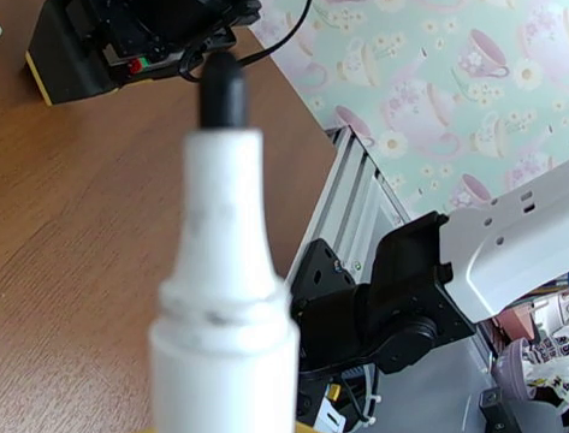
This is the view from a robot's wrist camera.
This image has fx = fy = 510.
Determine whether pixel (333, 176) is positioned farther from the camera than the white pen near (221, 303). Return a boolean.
True
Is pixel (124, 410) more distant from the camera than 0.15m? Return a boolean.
True
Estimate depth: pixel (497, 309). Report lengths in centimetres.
About 30.3cm
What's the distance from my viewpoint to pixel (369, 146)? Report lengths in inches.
About 25.5in
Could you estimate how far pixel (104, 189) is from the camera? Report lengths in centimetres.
About 30.2cm
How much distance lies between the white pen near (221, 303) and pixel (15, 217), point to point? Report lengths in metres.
About 0.244m
